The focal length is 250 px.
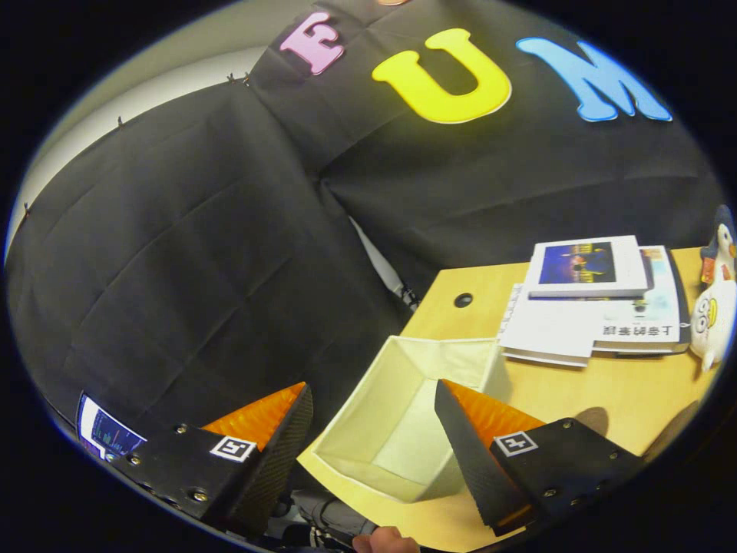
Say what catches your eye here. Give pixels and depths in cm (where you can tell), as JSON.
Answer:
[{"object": "wooden table", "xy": [603, 392]}, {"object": "penguin toy", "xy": [725, 244]}, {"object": "cream fabric storage box", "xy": [404, 418], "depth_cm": 41.6}]

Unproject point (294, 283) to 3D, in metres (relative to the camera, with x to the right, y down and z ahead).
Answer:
(-0.276, 0.030, 0.911)

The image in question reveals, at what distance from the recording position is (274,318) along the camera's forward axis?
2.798ft

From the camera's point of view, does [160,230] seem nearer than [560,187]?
No

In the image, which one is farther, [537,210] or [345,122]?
[345,122]

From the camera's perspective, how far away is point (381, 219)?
940 millimetres

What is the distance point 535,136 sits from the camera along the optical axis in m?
0.41

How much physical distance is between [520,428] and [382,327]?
1074mm

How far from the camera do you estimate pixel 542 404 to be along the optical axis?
0.28 m

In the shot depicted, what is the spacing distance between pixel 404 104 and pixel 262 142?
0.62 meters

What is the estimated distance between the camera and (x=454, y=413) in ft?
0.33

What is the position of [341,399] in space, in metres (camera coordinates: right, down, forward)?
(-0.119, 0.597, 0.954)

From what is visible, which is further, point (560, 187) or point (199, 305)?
point (199, 305)

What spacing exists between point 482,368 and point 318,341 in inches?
28.52

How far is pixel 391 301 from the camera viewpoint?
1.17m

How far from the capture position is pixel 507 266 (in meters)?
0.65

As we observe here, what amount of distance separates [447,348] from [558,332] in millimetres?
191

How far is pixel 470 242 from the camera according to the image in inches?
29.66
